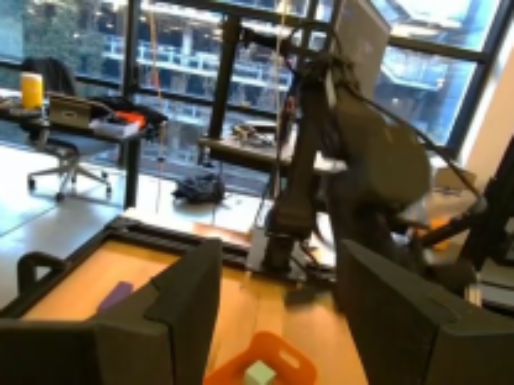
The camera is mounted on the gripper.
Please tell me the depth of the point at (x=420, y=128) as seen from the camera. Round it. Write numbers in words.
Three hundred twenty-eight centimetres.
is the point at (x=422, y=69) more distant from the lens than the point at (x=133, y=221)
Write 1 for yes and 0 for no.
1
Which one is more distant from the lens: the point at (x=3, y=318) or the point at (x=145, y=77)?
The point at (x=145, y=77).
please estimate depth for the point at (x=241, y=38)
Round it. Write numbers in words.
One hundred eleven centimetres.
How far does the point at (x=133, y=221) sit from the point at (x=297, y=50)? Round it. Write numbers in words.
Seventy-seven centimetres.
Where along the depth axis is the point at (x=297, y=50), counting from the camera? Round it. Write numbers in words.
One hundred fifteen centimetres.
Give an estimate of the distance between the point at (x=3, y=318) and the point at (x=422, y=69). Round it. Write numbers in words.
Three hundred forty-eight centimetres.
